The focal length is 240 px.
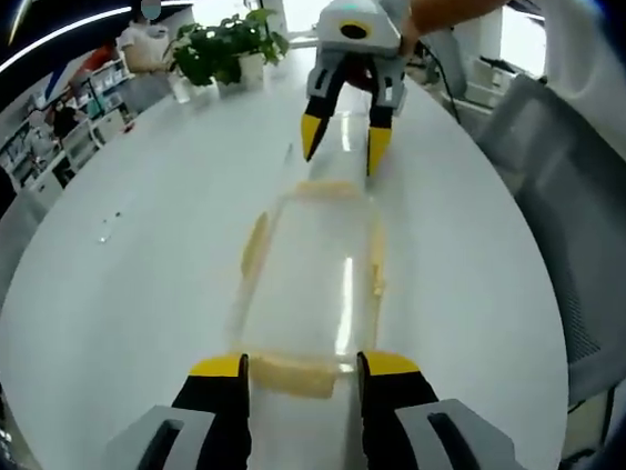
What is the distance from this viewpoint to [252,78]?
56.7 centimetres

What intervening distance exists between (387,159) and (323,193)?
0.110 meters

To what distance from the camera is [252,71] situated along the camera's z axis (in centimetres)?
55.0

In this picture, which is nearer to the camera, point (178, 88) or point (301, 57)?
point (178, 88)

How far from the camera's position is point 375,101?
19.6 cm

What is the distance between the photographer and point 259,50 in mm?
562

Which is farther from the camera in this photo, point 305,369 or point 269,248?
point 269,248

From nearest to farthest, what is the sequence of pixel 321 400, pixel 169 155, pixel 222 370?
pixel 222 370
pixel 321 400
pixel 169 155

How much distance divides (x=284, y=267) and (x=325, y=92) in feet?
0.574

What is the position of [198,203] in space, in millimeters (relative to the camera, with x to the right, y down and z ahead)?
(-141, -39, 265)

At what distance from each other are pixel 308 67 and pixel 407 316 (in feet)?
3.129

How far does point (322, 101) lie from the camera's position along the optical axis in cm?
21.0

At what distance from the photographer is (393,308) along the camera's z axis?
0.166m

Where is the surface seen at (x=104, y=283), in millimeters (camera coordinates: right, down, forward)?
(-252, 56, 198)

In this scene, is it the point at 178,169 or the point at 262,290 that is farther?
the point at 178,169

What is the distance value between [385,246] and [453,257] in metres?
0.067

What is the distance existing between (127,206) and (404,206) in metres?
0.398

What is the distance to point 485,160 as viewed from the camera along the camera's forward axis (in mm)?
286

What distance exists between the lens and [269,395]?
0.132 meters

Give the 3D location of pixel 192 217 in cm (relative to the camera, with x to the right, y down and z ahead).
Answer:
(-14.0, -2.2, 25.0)

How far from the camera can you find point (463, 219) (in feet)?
0.706

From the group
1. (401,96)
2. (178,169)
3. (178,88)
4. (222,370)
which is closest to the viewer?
(222,370)

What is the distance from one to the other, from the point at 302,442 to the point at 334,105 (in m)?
0.298
